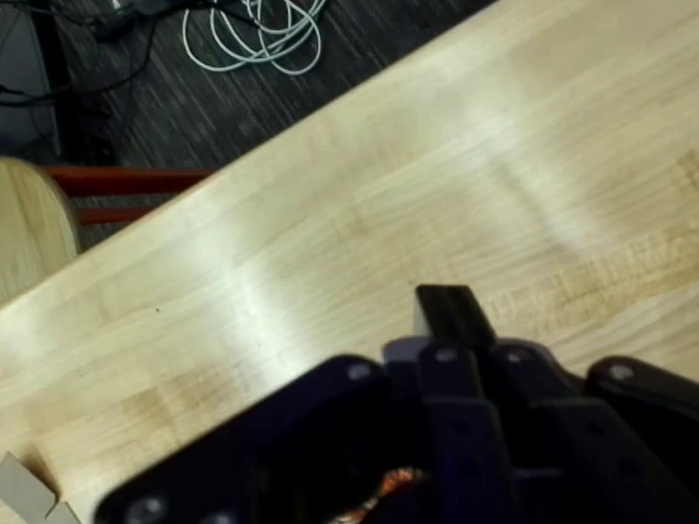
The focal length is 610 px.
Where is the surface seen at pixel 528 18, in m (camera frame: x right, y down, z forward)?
(0.084, -0.114, 0.289)

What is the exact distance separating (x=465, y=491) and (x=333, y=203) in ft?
0.868

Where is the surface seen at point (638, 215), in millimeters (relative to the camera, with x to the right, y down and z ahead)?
(129, -21, 274)

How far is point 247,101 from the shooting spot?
1471mm

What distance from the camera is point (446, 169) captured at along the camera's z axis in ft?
1.015

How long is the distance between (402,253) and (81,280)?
9.22 inches

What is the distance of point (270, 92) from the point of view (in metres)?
1.445

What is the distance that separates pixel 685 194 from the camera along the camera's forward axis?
266 millimetres

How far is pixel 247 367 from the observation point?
37.0cm

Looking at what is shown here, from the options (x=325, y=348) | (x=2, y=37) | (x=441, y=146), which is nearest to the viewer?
(x=441, y=146)

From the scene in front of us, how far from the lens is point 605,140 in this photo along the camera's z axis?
0.912 ft

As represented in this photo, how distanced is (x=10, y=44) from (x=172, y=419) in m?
1.414

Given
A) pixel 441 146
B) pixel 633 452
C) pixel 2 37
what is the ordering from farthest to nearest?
pixel 2 37 > pixel 441 146 > pixel 633 452

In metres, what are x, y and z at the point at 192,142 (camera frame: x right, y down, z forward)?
(-0.397, -0.305, 1.542)

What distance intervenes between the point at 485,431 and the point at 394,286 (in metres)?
0.231

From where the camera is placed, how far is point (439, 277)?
1.035ft

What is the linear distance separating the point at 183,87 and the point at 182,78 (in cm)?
2.1

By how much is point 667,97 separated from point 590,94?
0.031 metres

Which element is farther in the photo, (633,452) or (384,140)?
(384,140)

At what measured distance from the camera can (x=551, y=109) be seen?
28.7cm

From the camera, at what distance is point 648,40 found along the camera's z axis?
0.269m

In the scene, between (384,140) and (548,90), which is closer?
(548,90)

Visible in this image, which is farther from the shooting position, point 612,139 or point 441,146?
point 441,146
